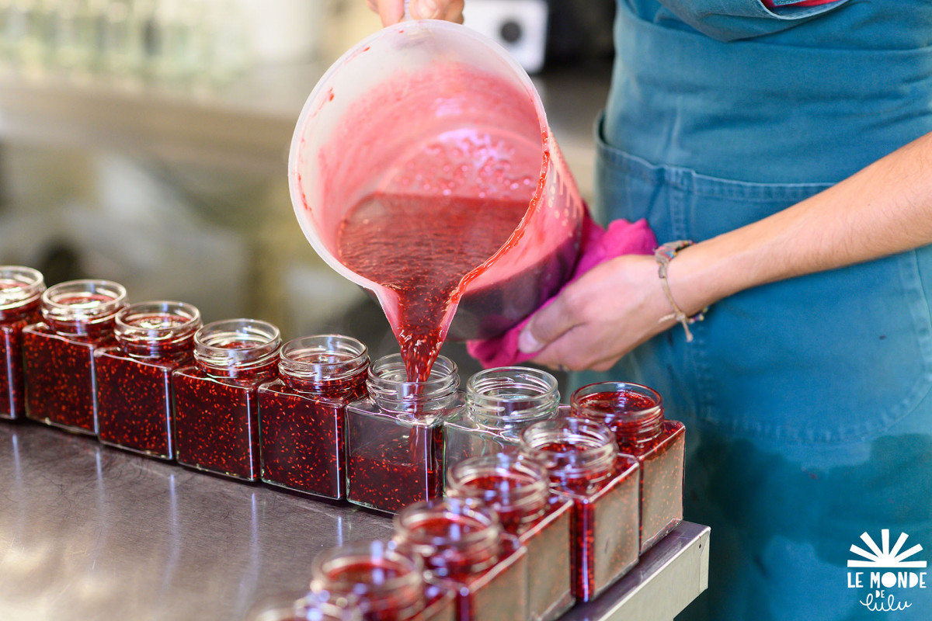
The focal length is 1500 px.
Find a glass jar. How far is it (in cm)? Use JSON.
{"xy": [592, 496], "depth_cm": 80.0}
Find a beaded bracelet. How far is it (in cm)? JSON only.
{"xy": [662, 265], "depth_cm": 99.6}
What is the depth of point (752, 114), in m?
1.026
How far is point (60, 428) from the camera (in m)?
1.013
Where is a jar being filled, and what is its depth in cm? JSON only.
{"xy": [400, 434], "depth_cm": 88.6}
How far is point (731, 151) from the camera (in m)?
1.039
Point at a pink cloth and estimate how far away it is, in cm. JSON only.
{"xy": [589, 258], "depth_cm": 102.6}
